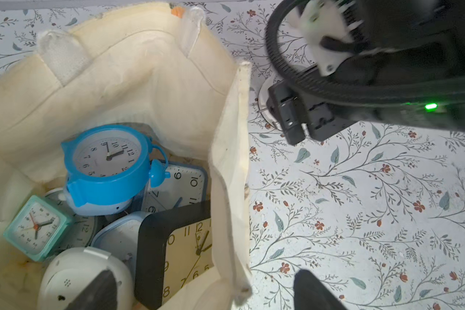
(1) Suppose the picture is shown in a mirror. Does the small teal square clock at (36, 229) then appear on the left?
[1] no
[2] yes
Solution: [1] no
(2) After rotating the photo 90 degrees clockwise, is the small teal square clock at (36, 229) higher or lower than the blue twin-bell clock at (107, 156)?
[1] lower
[2] higher
Solution: [2] higher
